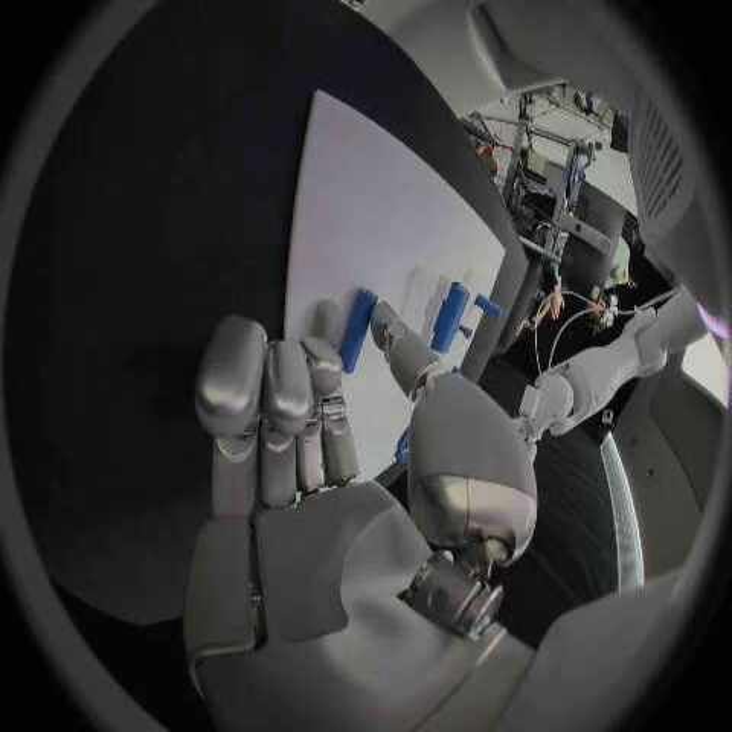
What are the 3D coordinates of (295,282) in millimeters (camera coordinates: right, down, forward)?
(-38, -39, 114)

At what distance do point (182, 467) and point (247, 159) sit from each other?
173mm

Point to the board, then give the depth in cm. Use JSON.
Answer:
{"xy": [351, 200], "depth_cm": 10.9}

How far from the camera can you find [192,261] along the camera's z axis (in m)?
0.08

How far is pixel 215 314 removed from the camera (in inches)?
3.77

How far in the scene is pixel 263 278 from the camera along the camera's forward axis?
104 mm

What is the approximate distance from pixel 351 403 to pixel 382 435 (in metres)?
0.12

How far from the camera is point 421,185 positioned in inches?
5.22

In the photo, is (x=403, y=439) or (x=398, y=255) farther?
(x=403, y=439)

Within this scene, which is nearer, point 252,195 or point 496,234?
point 252,195

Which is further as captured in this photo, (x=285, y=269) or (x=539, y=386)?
(x=539, y=386)

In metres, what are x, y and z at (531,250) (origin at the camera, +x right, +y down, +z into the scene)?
(1.090, -0.585, 0.967)

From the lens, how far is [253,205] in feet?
0.27

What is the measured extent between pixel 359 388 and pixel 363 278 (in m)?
0.09

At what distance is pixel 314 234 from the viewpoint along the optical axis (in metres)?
0.11

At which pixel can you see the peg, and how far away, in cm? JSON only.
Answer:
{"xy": [359, 330], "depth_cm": 15.2}

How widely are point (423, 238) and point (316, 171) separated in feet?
0.35

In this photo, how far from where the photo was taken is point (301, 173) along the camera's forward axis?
8.5cm

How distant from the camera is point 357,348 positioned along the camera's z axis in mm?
160
